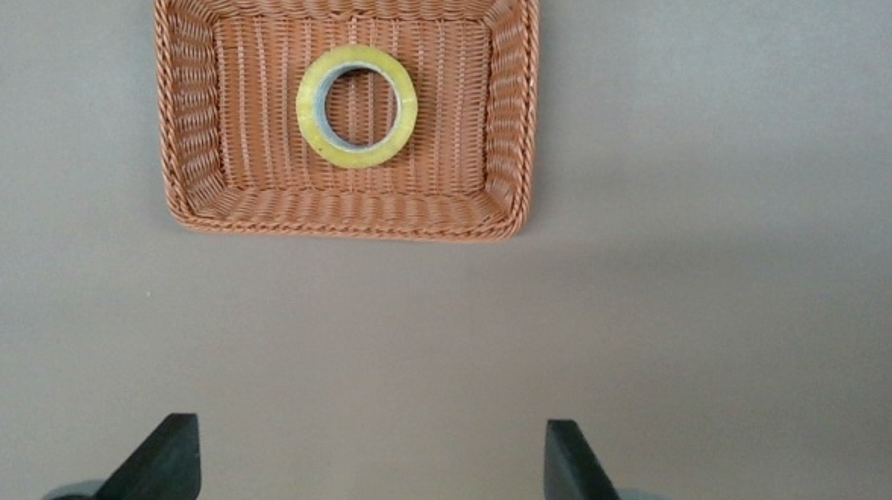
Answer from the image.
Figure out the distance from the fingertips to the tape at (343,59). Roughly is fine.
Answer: Around 43 cm to the tape.
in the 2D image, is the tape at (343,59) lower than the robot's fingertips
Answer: No.
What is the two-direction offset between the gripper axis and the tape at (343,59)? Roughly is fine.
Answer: Go 5 cm left and 18 cm up.
